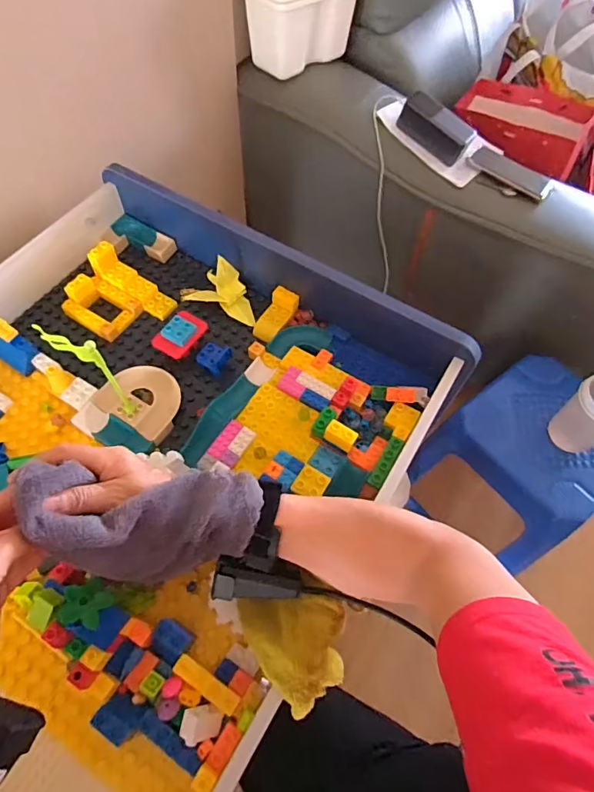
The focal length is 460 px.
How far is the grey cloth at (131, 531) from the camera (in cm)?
35.1
